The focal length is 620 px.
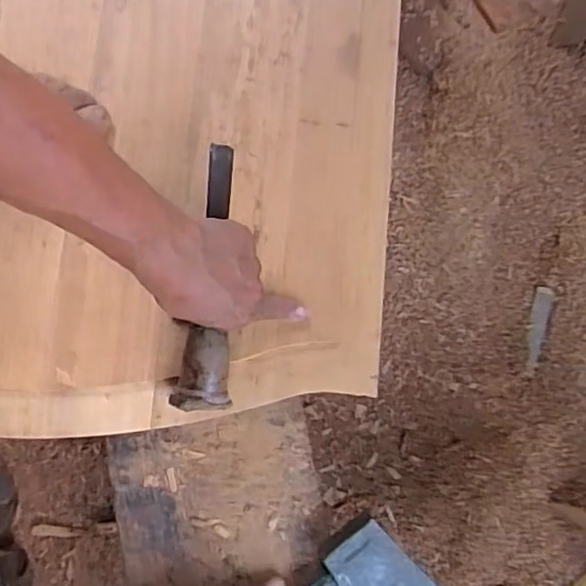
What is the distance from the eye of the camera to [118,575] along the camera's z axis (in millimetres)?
1089

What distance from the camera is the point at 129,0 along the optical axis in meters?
0.646

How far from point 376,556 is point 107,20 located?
58.2 centimetres

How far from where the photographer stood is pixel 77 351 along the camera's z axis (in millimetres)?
566

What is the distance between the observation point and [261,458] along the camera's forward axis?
1.876ft

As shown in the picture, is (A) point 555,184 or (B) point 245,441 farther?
(A) point 555,184

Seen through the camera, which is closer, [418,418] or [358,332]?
[358,332]

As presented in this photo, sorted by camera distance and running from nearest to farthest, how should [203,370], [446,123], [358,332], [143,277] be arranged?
[143,277] < [203,370] < [358,332] < [446,123]

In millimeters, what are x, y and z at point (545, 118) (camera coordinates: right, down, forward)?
(324, -224, 795)

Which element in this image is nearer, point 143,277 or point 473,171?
point 143,277

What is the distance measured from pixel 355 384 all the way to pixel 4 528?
0.848 metres

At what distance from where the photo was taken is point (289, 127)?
619 mm

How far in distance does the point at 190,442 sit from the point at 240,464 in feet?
0.165

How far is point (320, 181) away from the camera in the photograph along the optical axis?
606mm

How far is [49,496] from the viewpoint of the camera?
1.140m

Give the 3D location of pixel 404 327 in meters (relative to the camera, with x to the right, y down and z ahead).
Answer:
(0.145, 0.045, 0.805)

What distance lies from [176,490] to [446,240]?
44.8 cm

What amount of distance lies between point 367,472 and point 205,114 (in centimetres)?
50.3

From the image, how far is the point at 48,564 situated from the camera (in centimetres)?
108.6

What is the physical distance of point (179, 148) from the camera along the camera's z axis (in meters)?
0.619

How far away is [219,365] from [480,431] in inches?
17.18

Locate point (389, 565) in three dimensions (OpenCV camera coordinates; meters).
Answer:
(0.084, 0.236, 0.537)

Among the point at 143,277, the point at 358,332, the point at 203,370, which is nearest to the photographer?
the point at 143,277
